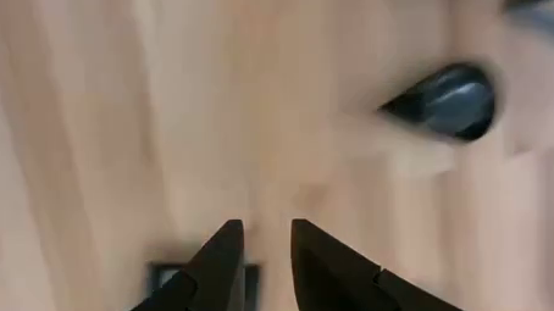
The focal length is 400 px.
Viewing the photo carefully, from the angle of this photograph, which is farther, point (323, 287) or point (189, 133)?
point (189, 133)

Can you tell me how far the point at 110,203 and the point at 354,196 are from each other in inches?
5.49

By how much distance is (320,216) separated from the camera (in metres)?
0.23

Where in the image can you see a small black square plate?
(160, 276)

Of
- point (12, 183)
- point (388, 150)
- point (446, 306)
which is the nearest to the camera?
point (446, 306)

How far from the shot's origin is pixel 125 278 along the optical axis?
0.665 ft

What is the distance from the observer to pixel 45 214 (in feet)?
0.61

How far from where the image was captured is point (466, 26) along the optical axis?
0.830 feet

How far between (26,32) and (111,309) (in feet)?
0.48

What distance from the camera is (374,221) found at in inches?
9.71

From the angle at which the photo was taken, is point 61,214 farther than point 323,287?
Yes

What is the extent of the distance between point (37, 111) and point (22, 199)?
0.04 metres

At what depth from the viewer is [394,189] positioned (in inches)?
9.80

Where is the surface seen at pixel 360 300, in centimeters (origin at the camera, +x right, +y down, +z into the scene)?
(1.4, 2.4, 6.6)

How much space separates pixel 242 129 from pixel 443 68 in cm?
13.0

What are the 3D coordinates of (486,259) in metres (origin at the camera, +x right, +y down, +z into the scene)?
(0.137, 0.069, 0.270)

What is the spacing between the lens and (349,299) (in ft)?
0.23

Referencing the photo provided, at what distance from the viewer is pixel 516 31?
0.864 feet
